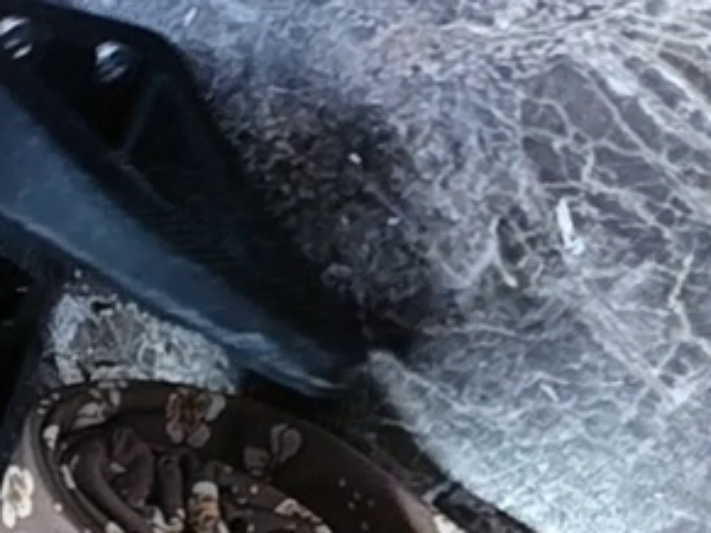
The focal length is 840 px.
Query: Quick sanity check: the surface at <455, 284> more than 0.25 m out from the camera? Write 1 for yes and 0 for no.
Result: 0
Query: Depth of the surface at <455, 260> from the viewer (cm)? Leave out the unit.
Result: 10.7
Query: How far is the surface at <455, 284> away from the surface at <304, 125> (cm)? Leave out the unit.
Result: 3.7
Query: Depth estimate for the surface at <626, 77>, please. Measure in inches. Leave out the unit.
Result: 3.7
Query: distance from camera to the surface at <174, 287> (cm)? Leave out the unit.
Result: 9.3
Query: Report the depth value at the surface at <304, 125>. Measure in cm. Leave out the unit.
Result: 12.6
